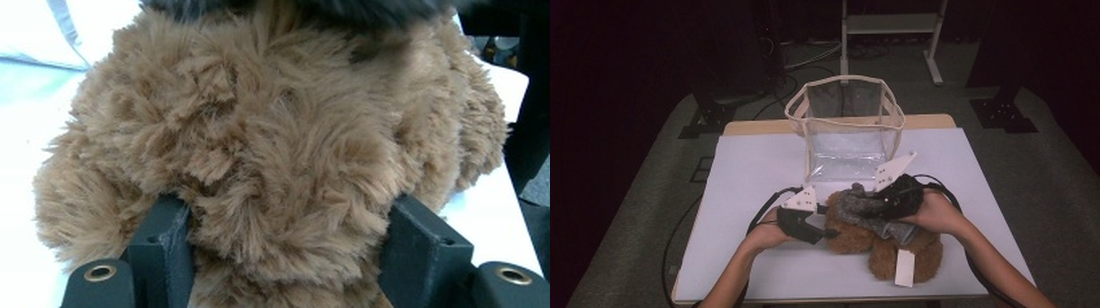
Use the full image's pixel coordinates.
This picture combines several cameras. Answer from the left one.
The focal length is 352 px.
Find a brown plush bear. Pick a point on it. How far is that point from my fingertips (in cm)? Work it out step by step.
Where the fingertips would meet: at (281, 209), depth ≈ 11.4 cm
Brown plush bear: at (273, 176), depth ≈ 7.9 cm
Forward = object depth − fingertip depth = 7.9 − 11.4 = -3.5 cm
Right of the fingertips ≈ -0.5 cm
Down from the fingertips ≈ -0.9 cm
Total distance = √(forward² + right² + down²) = √((-3.5)² + (-0.5)² + (-0.9)²) = 3.6 cm
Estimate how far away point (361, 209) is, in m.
0.08
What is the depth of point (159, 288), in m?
0.07
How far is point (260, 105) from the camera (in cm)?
7.9
